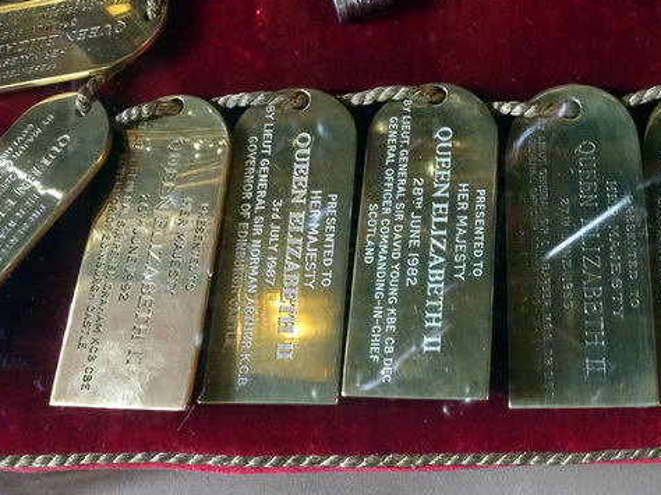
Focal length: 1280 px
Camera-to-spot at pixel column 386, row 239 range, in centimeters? 42.7 cm
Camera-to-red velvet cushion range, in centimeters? 47.8 cm
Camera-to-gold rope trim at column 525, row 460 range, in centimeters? 41.8 cm
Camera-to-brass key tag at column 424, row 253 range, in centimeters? 42.4 cm
